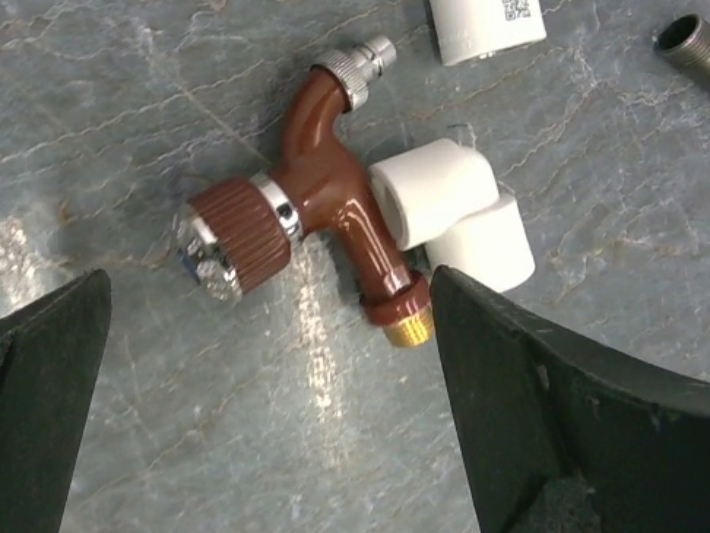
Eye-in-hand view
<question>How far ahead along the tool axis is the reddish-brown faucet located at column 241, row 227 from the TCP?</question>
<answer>about 1.2 in</answer>
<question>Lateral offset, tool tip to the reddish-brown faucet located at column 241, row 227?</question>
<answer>left by 0.4 in</answer>
